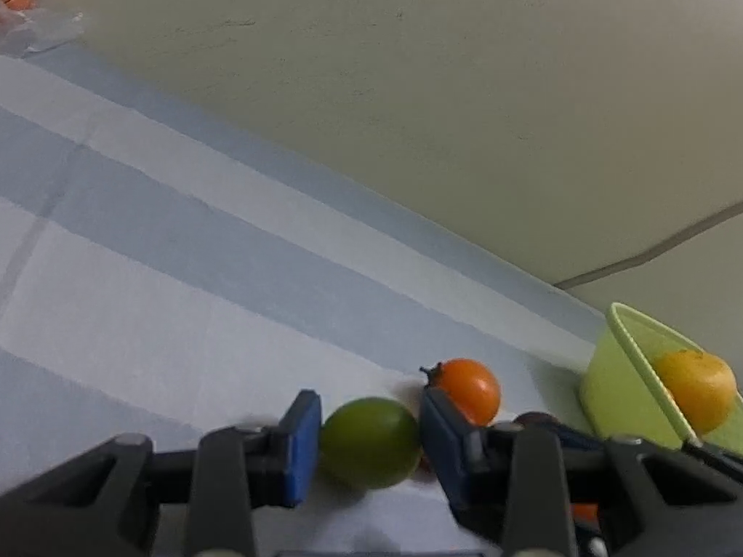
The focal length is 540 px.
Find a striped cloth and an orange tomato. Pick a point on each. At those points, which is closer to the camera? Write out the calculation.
Striped cloth: pixel (40, 258), depth: about 15.4 cm
Orange tomato: pixel (464, 379), depth: about 20.6 cm
Compare the depths: 15.4 < 20.6
Answer: striped cloth
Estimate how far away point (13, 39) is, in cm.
22.3
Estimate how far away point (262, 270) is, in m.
0.224
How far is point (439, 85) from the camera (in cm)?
33.8
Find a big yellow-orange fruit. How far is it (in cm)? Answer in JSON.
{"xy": [699, 379], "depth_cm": 30.1}
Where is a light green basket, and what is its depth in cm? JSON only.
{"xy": [621, 393], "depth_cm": 26.7}
